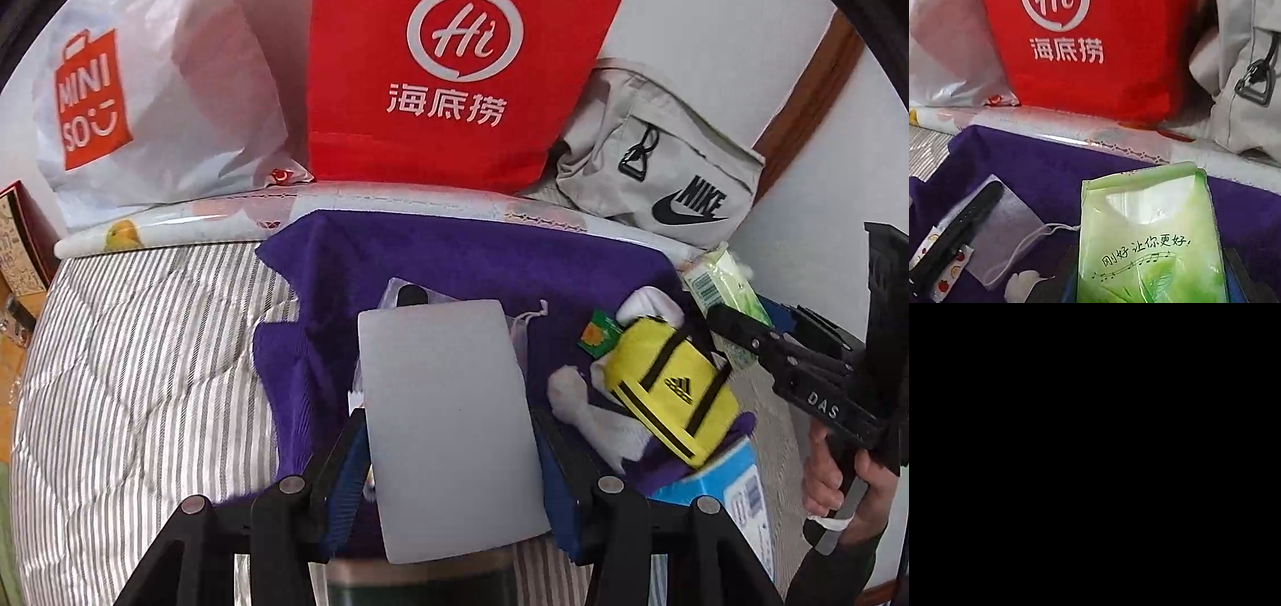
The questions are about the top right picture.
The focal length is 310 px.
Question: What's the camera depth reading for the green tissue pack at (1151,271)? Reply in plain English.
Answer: The distance between the lens and the green tissue pack at (1151,271) is 9.5 cm.

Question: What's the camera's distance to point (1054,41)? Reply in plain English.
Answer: Point (1054,41) appears at a camera distance of 31.6 cm.

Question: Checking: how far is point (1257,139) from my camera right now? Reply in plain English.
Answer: Point (1257,139) is at a depth of 23.8 cm.

